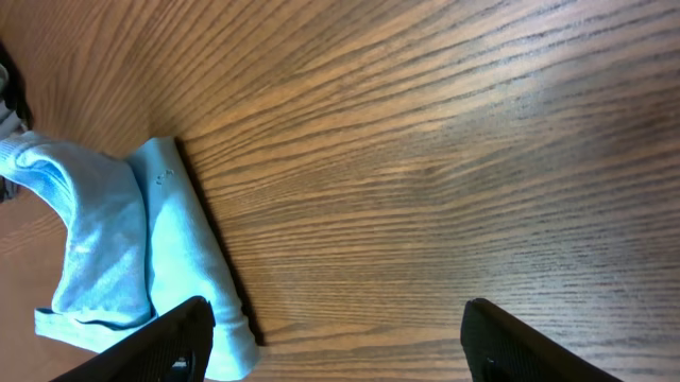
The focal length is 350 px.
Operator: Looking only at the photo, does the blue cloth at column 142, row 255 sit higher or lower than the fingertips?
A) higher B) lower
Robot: A
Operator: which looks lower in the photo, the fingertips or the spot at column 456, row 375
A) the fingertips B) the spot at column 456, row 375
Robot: B
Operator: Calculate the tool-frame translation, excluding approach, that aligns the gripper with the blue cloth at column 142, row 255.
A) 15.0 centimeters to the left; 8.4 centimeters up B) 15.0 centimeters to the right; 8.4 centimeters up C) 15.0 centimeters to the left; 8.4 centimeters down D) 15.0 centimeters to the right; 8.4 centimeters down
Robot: C
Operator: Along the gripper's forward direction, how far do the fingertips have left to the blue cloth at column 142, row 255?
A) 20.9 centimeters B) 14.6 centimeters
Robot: B
